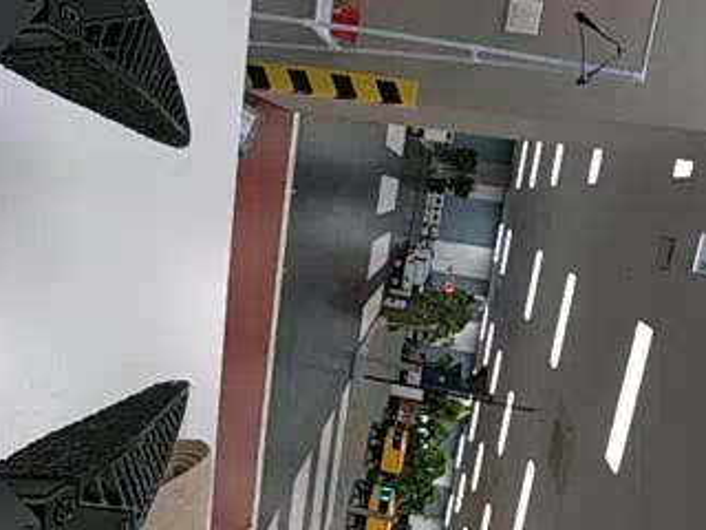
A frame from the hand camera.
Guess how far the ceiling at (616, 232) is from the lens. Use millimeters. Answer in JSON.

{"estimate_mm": 4658}

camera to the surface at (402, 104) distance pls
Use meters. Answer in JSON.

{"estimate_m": 1.924}

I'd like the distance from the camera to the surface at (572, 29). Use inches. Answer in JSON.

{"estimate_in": 67.7}

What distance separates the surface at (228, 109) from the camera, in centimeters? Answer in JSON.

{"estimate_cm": 42.7}

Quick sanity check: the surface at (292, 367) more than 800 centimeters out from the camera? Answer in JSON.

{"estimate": false}

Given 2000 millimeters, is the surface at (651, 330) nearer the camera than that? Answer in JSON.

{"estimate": false}

